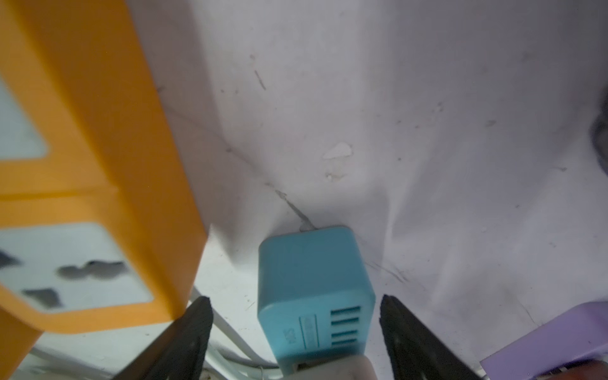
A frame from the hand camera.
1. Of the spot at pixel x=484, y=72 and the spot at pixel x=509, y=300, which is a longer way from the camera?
spot at pixel x=509, y=300
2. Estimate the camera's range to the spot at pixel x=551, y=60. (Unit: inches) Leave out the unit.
2.9
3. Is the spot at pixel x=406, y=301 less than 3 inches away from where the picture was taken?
no
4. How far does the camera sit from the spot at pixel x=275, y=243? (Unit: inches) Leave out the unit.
3.9
